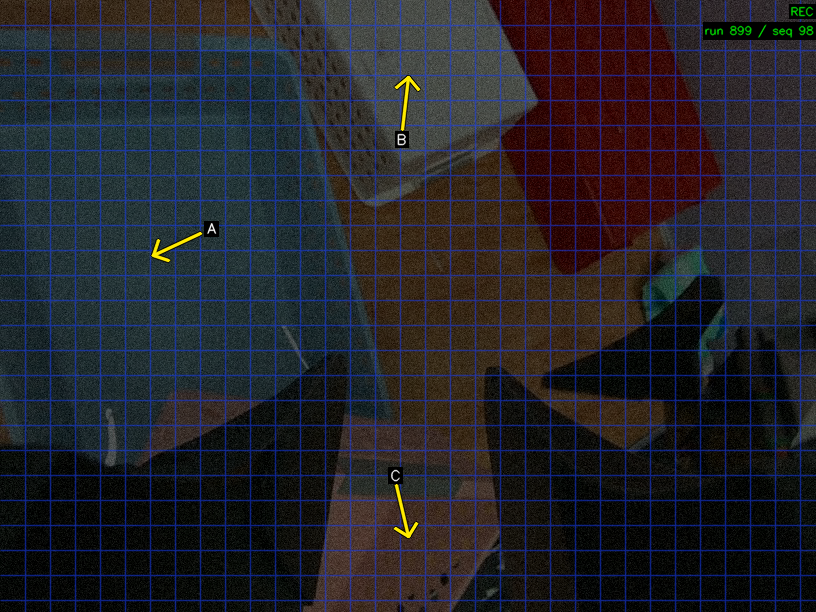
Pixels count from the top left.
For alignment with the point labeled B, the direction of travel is left.
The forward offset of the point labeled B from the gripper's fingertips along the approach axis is 0.361 meters.
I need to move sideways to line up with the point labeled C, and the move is 0.005 meters left.
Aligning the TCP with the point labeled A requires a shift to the left.
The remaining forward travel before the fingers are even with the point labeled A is 0.189 meters.
